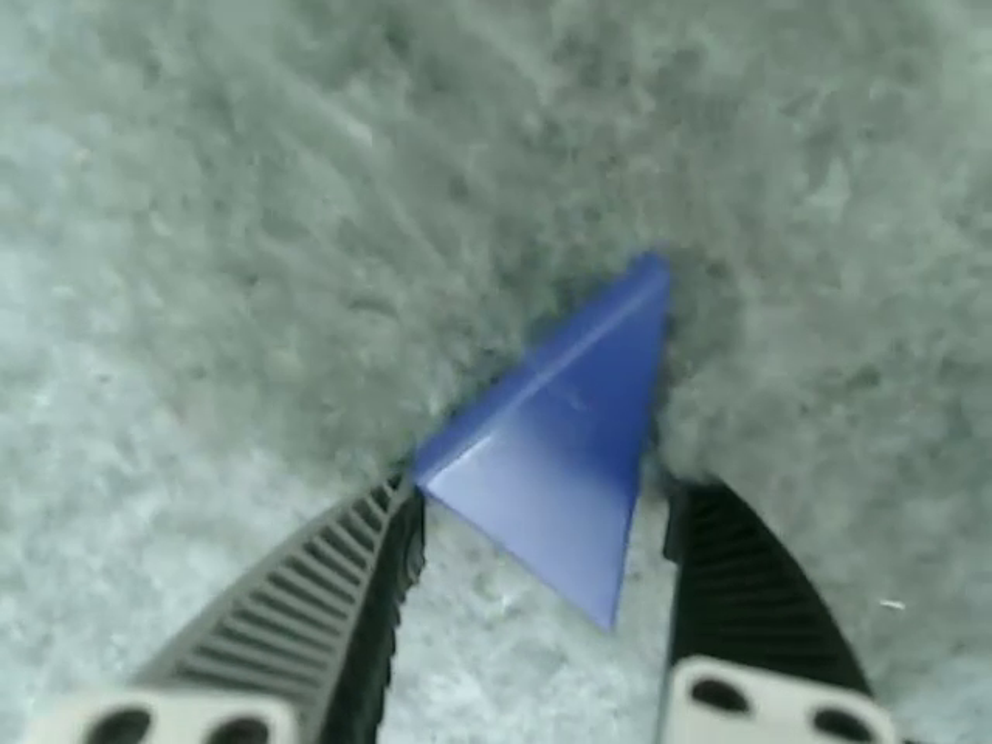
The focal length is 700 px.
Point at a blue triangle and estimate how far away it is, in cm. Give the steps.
Position in the image: (538, 464)
Edges: (465, 410), (643, 442)
Size in pixels = √((643 - 465)² + (442 - 410)²) = 181 px
Physical size ≈ 2.7 cm
Distance = focal length · physical size / size in pixels = 700 · 2.7 / 181 = 10.4 cm
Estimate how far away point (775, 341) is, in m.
0.108
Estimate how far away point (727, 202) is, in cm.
9.5
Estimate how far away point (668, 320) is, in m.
0.104
